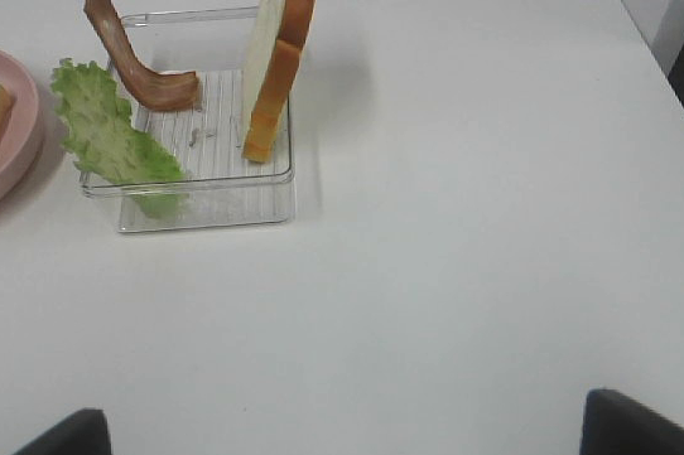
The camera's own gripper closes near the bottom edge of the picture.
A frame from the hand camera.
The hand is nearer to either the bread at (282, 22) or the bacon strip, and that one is the bread.
